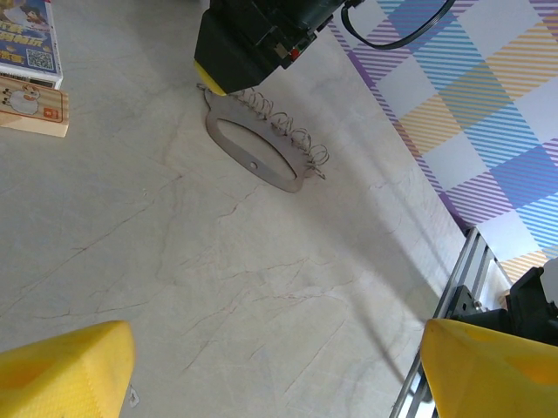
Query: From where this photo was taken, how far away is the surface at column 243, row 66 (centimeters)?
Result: Approximately 24.7 cm.
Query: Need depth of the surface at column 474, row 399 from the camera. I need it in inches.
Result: Maybe 2.8 in.
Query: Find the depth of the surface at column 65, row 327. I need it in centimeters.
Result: Maybe 18.7 cm.
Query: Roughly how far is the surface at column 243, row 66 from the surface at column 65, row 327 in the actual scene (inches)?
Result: That's roughly 8.0 in.
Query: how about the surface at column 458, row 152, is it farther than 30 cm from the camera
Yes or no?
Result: yes
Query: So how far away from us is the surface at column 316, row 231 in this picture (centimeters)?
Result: Approximately 36.0 cm.
